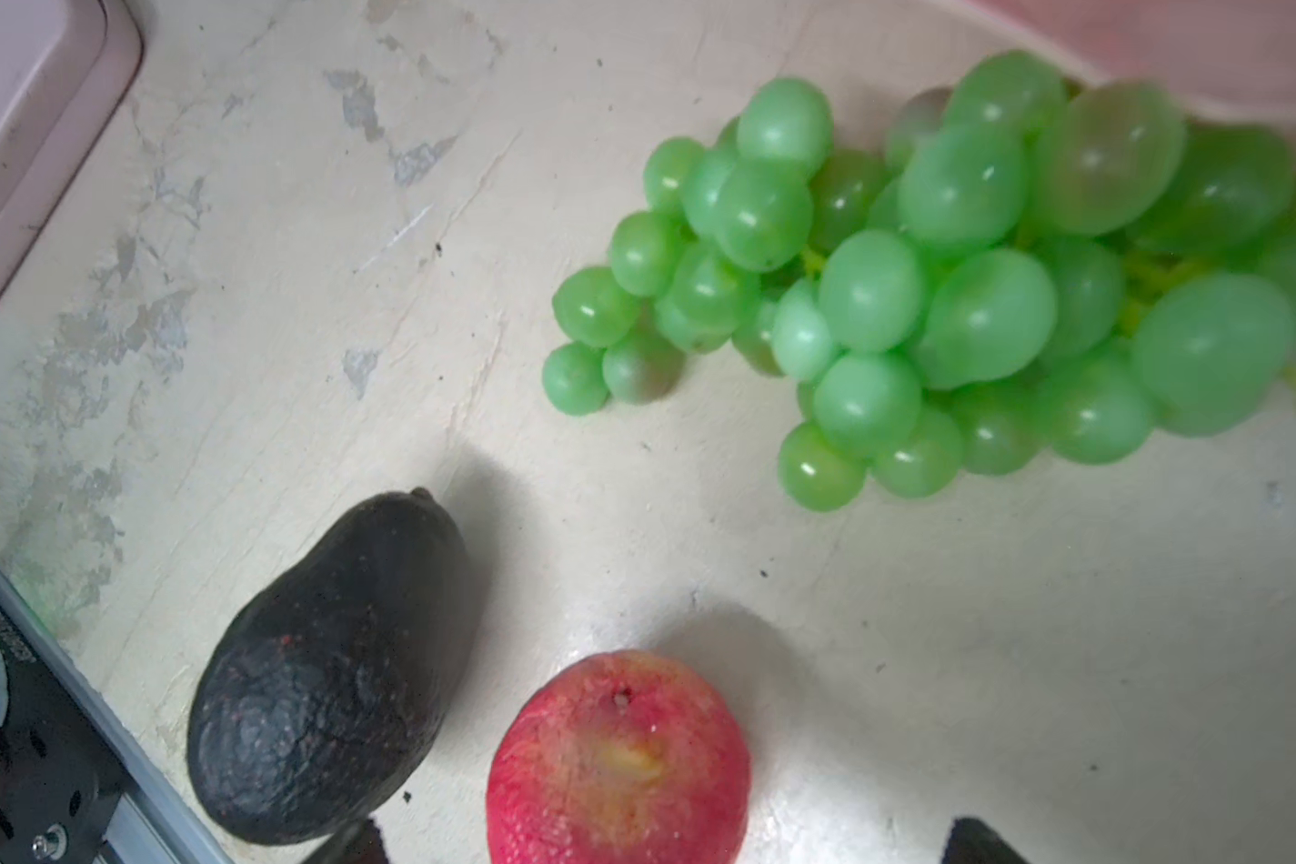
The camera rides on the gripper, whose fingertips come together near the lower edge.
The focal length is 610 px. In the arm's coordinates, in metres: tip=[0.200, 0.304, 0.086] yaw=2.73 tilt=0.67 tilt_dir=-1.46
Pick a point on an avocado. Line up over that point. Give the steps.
Avocado: pixel (331, 677)
Spot straight below the gripper: (721, 788)
Error right in the picture ≈ -0.093 m
Error up in the picture ≈ 0.018 m
Picture right, in the arm's axes = (cos(yaw), sin(yaw)) = (cos(2.73), sin(2.73)) = (-0.916, 0.400)
Picture up, in the arm's axes = (-sin(yaw), cos(yaw)) = (-0.400, -0.916)
Move = error right * picture right + error up * picture up = -0.093 * (-0.916, 0.400) + 0.018 * (-0.400, -0.916) = (0.078, -0.054) m
New position = tip + move = (0.200, 0.304) + (0.078, -0.054) = (0.278, 0.250) m
Distance to move = sqrt(0.078^2 + (-0.054)^2) = 0.095 m
Lined up already (within 0.02 m)? 0.095 >= 0.02, so no
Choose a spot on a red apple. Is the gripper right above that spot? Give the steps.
Red apple: pixel (622, 764)
Spot straight below the gripper: (721, 788)
Error right in the picture ≈ -0.019 m
Error up in the picture ≈ 0.005 m
Picture right, in the arm's axes = (cos(yaw), sin(yaw)) = (cos(2.73), sin(2.73)) = (-0.916, 0.400)
Picture up, in the arm's axes = (-sin(yaw), cos(yaw)) = (-0.400, -0.916)
Move = error right * picture right + error up * picture up = -0.019 * (-0.916, 0.400) + 0.005 * (-0.400, -0.916) = (0.015, -0.012) m
New position = tip + move = (0.200, 0.304) + (0.015, -0.012) = (0.215, 0.292) m
Distance to move = sqrt(0.015^2 + (-0.012)^2) = 0.019 m
Lined up (within 0.02 m)? 0.019 < 0.02, so yes
